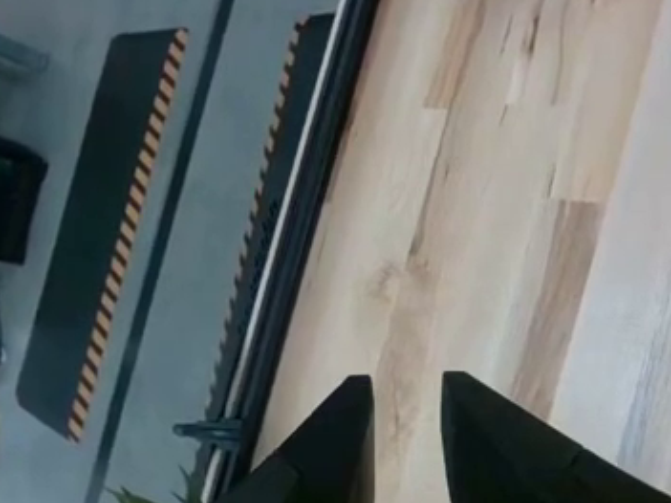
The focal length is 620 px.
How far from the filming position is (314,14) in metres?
1.869

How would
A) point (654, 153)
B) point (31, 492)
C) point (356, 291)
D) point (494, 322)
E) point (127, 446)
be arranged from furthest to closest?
point (31, 492), point (127, 446), point (356, 291), point (494, 322), point (654, 153)

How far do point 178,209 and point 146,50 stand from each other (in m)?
0.710

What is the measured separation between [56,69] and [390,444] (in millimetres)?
2866

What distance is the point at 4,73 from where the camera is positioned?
3.132 m

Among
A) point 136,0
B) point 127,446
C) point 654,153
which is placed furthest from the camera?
point 136,0

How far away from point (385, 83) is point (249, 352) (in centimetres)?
25.1

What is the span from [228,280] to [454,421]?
1817 millimetres

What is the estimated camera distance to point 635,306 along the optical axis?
363mm

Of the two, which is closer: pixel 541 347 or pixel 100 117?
pixel 541 347

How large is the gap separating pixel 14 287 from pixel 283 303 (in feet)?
8.372

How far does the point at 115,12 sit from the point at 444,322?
101.73 inches

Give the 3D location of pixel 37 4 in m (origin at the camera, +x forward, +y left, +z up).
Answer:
(3.074, 1.433, 1.181)

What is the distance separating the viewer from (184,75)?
2221mm

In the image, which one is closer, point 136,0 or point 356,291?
point 356,291

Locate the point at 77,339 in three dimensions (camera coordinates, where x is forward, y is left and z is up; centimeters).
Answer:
(231.6, 96.5, -33.2)

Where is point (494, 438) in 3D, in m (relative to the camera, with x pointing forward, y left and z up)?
(0.076, -0.020, -0.024)

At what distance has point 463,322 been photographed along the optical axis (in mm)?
428

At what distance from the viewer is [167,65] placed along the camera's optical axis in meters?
2.279

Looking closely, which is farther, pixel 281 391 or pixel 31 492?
pixel 31 492

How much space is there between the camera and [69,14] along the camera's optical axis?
112.19 inches

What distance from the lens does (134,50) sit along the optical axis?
244.2cm

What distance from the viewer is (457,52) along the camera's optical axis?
18.90 inches
